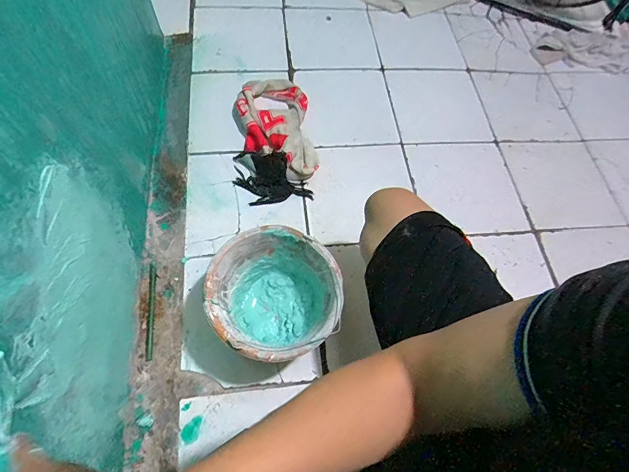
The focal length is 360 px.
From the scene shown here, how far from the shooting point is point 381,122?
1187 millimetres

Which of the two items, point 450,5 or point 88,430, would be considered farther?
point 450,5

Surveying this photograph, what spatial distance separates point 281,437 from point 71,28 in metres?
0.691

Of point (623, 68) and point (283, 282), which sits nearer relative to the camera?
point (283, 282)

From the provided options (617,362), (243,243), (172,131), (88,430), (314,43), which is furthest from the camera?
(314,43)

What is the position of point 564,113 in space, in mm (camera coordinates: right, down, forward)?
(860, -421, 1248)

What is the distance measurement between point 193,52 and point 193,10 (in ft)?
0.899

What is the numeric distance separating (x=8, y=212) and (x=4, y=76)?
159 millimetres

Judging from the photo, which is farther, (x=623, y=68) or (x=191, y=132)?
(x=623, y=68)

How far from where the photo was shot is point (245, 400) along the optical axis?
74.3 centimetres

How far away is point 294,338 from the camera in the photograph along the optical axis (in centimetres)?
73.6

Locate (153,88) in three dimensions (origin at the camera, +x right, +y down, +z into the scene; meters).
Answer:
(-0.442, -0.404, 0.997)

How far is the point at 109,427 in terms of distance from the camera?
614 mm

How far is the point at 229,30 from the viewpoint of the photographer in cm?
124.2

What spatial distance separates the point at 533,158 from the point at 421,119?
0.400m

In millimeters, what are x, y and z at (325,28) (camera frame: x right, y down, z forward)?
(39, -763, 1333)

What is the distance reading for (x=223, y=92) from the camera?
3.688 ft

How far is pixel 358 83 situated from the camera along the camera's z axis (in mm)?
1154

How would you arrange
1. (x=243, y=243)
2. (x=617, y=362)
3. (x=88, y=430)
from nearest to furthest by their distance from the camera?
(x=617, y=362), (x=88, y=430), (x=243, y=243)

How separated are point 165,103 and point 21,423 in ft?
2.874

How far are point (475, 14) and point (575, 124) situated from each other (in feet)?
2.038

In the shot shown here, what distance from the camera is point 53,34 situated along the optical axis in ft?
1.758

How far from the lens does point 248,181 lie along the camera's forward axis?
0.951 metres
